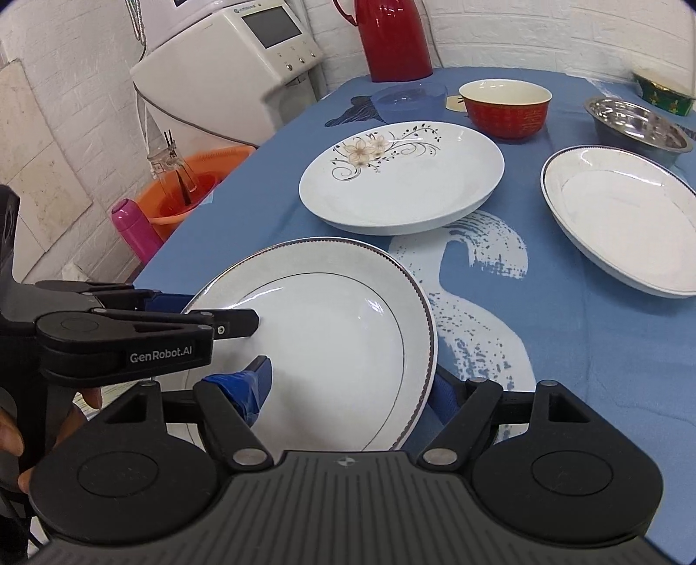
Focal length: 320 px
Operator: What's nearer the camera in this picture, pixel (494, 377) or pixel (249, 49)?
Robot: pixel (494, 377)
Operator: Which would the camera see as farther away: pixel (449, 263) or pixel (338, 241)?
Robot: pixel (449, 263)
Operator: From this vantage point, how far off is pixel (484, 397)? Round it.
Robot: 3 in
Operator: Tell me the distance from the viewpoint to pixel (438, 279). Round it.
Robot: 8 in
Operator: Range to pixel (574, 327)? Round it.
Robot: 6 in
Operator: In three-dimensional space, how far apart are pixel (438, 279) and pixel (494, 377)? Round it.
Robot: 3 in
